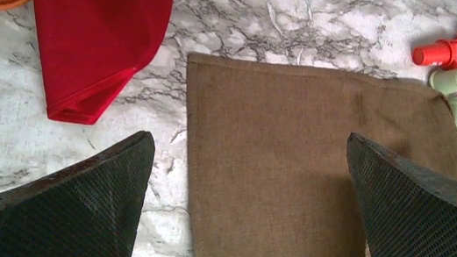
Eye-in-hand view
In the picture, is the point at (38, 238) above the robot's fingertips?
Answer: No
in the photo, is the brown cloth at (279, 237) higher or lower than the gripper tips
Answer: Lower
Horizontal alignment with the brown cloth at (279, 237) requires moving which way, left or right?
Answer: Right
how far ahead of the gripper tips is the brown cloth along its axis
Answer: 0.029 m
